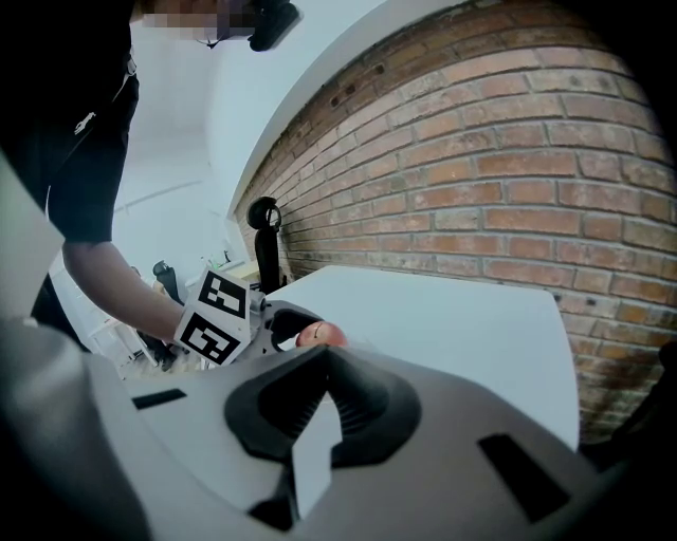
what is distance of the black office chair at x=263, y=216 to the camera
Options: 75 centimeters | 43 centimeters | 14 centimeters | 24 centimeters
75 centimeters

